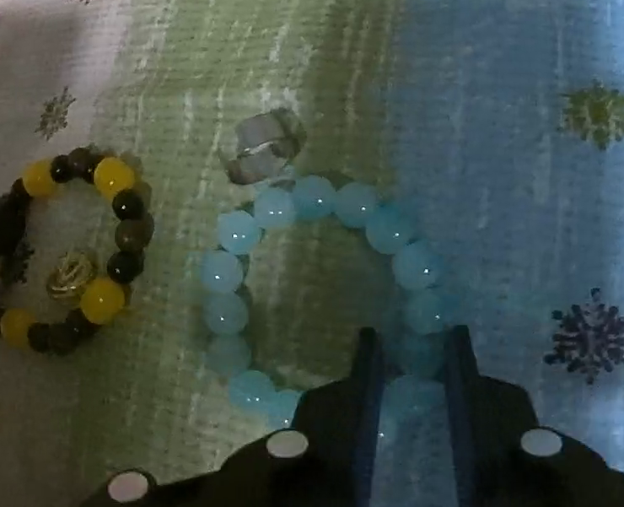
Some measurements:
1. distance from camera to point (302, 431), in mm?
86 millimeters, roughly.
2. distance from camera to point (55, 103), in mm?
181 millimeters, roughly.
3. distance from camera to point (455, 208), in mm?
126 millimeters, roughly.
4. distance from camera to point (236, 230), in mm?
143 millimeters, roughly.
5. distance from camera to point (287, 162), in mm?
143 millimeters, roughly.
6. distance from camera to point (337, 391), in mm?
95 millimeters, roughly.
